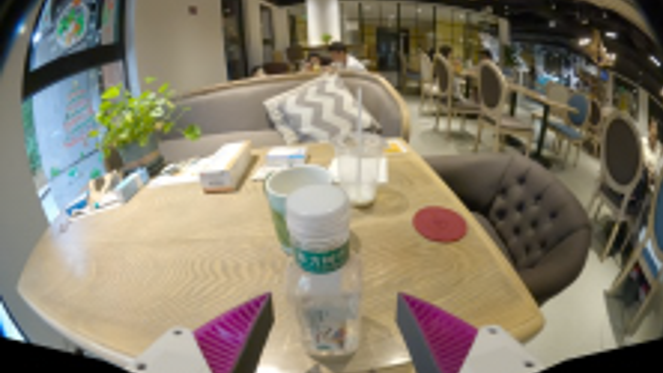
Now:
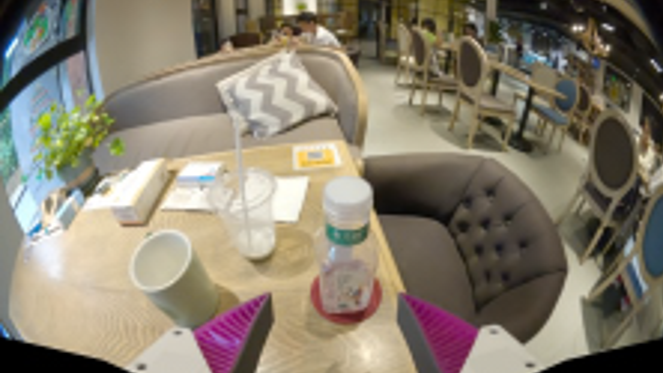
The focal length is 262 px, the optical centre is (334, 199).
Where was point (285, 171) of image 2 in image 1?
[366, 155]
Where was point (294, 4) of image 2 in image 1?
[319, 35]
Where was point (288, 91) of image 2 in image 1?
[335, 108]
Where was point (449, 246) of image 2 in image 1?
[491, 232]
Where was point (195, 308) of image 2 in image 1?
hidden
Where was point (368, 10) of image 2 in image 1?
[387, 42]
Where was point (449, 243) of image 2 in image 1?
[491, 230]
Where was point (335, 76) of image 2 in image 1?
[376, 96]
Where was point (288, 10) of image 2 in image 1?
[314, 41]
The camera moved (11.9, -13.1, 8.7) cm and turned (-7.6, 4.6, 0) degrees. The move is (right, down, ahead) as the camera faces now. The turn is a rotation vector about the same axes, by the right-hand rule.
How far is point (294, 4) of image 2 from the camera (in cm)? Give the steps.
In image 1: (319, 35)
Lens distortion: too large to triangulate
Depth by eye ≈ 378.0 cm
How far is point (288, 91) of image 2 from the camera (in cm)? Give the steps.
In image 1: (335, 108)
Lens distortion: too large to triangulate
Depth by eye ≈ 111.0 cm
